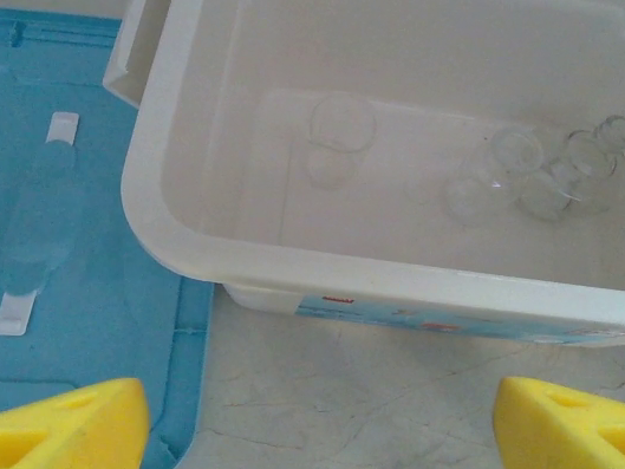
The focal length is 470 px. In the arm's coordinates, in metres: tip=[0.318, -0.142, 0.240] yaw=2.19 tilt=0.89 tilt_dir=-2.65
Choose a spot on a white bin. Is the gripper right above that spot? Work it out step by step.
White bin: pixel (467, 40)
Going straight down, the gripper lands at: (266, 429)
Gap right in the image ≈ 0.127 m
Gap up in the image ≈ 0.247 m
Image right, in the arm's axes = (cos(yaw), sin(yaw)) = (cos(2.19), sin(2.19)) = (-0.580, 0.814)
Image up, in the arm's axes = (-sin(yaw), cos(yaw)) = (-0.814, -0.580)
Move = gap right × image right + gap up × image up = 0.127 × (-0.580, 0.814) + 0.247 × (-0.814, -0.580) = (-0.275, -0.040) m
Goal = tip + move = (0.318, -0.142) + (-0.275, -0.040) = (0.043, -0.182) m
Distance to move = √((-0.275)² + (-0.040)²) = 0.278 m
Lined up (within 0.02 m)? 0.278 ≥ 0.02, so no
